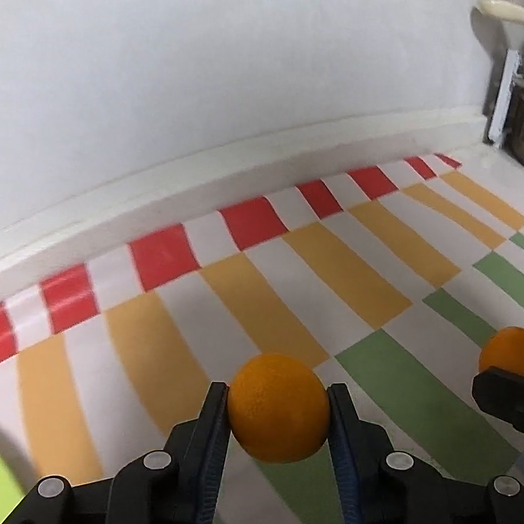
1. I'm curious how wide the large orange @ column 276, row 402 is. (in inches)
approximately 1.2 inches
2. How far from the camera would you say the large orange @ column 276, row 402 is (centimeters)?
approximately 9.8 centimeters
